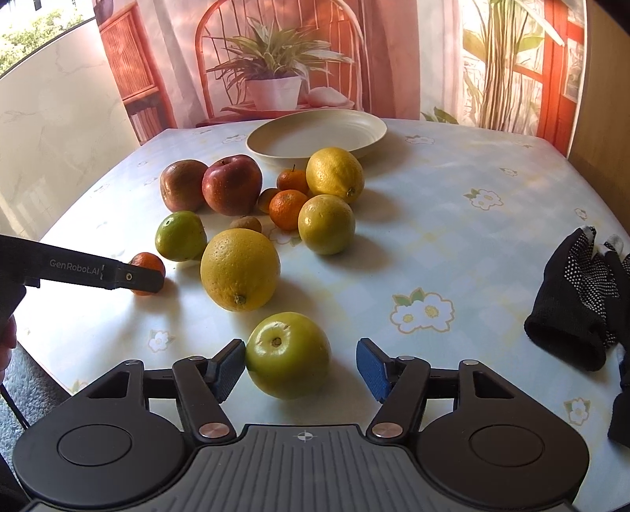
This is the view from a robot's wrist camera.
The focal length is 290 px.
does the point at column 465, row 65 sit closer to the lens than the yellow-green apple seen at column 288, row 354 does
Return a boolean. False
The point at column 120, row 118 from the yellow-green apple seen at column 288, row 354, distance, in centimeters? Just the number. 118.3
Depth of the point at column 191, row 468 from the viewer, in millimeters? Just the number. 45
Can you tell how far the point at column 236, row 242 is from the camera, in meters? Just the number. 0.188
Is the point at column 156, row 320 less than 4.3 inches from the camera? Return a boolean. False
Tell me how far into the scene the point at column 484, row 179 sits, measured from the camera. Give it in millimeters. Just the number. 289
